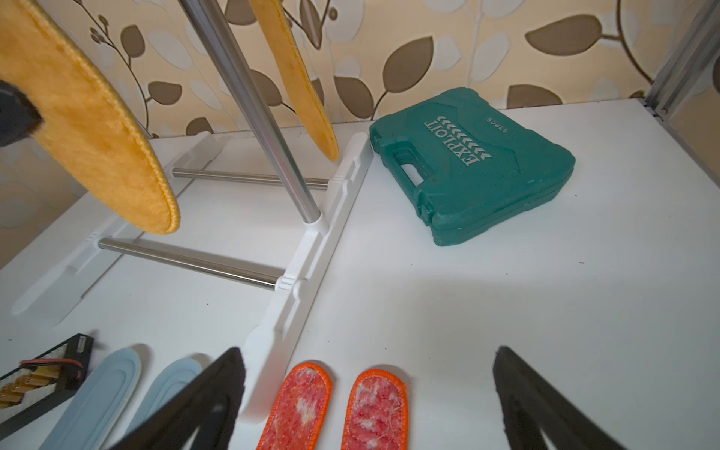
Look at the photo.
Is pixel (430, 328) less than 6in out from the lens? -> No
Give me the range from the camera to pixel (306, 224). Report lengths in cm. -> Approximately 30.6cm.
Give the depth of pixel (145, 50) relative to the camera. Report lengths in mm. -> That's 539mm.
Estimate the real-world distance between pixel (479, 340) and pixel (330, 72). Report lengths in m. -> Close to 0.487m.
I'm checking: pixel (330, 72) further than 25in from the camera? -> No
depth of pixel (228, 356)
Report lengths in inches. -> 3.5in from the camera.
